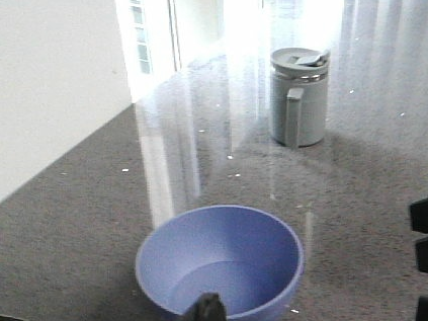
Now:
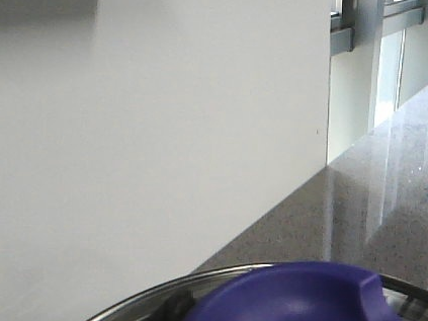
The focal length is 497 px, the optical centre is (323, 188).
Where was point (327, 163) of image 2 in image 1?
[132, 102]
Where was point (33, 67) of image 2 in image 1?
out of view
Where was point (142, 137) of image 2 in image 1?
out of view
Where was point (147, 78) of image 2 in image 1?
out of view
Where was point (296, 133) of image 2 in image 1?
[84, 77]
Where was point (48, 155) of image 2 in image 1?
out of view
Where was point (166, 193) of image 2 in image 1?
out of view
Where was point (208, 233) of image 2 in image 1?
out of view
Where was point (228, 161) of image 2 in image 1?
out of view
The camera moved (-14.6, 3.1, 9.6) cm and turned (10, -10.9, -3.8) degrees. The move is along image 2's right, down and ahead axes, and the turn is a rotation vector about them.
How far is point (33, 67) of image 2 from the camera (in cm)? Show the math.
In image 1: out of view, so can't triangulate
Estimated depth ≈ 30.5 cm
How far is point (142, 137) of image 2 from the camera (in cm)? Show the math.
In image 1: out of view, so can't triangulate
Estimated depth ≈ 39.8 cm
